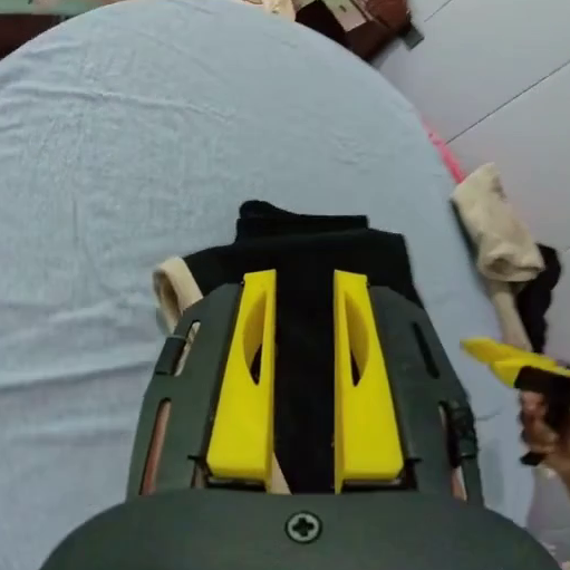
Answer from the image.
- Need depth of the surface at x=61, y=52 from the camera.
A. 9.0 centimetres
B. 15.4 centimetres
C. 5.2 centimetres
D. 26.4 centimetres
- D
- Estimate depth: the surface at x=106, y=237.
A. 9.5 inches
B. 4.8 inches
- A
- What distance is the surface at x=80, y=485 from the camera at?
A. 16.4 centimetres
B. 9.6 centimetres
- A
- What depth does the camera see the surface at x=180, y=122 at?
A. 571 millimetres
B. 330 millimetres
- B
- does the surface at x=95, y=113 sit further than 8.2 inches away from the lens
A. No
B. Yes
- B
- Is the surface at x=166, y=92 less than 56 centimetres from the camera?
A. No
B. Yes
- B
